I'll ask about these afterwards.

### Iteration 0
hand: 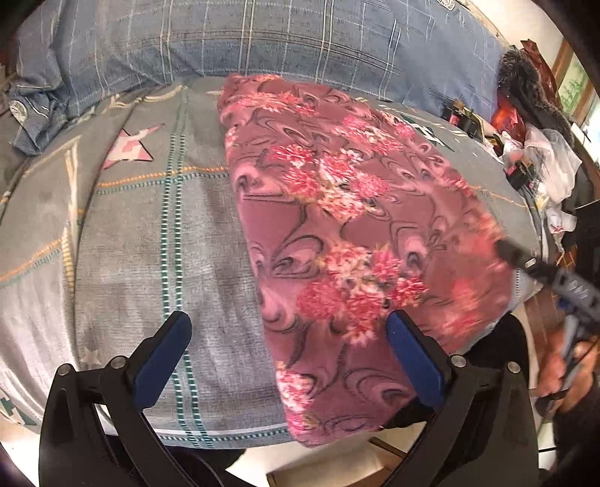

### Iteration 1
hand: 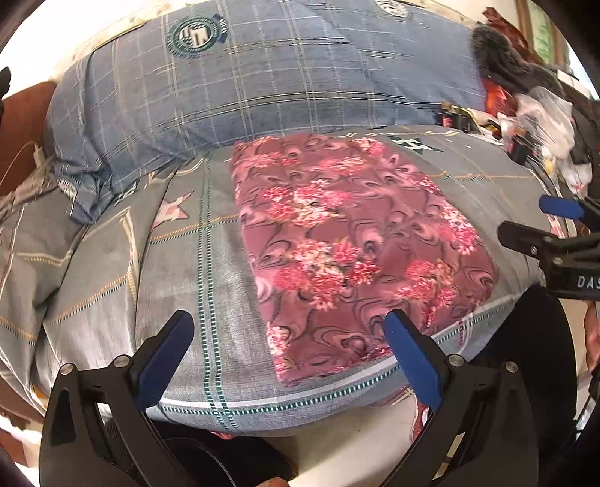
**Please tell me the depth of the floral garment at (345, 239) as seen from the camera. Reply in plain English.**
It's about 17.1 cm away.

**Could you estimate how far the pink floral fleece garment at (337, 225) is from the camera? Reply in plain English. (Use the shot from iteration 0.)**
12.2 cm or so.

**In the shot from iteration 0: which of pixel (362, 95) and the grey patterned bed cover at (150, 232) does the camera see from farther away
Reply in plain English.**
Pixel (362, 95) is further away.

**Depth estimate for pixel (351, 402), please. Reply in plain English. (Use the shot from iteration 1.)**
14.8 cm, roughly.

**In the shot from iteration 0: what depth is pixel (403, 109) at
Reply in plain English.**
Its depth is about 38.5 cm.

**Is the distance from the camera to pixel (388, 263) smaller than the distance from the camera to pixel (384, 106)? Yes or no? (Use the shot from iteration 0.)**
Yes.

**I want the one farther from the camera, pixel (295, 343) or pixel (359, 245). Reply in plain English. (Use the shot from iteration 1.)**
Pixel (359, 245) lies farther out.

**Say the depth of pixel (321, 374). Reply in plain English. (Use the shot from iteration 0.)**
About 9.3 cm from the camera.

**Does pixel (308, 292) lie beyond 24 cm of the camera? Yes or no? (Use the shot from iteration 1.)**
No.

